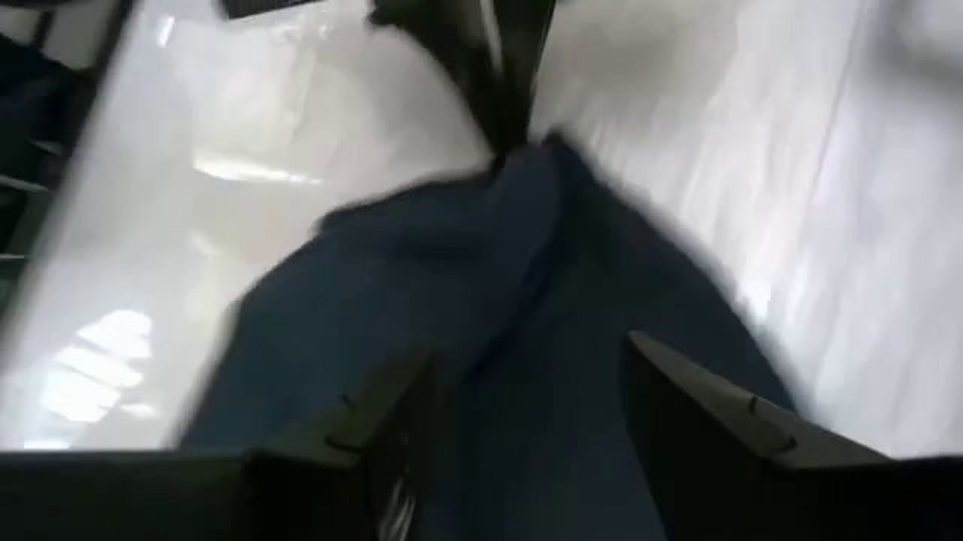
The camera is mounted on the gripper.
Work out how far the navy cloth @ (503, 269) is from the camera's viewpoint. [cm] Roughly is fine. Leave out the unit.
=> 21
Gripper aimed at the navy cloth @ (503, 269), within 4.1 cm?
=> Yes
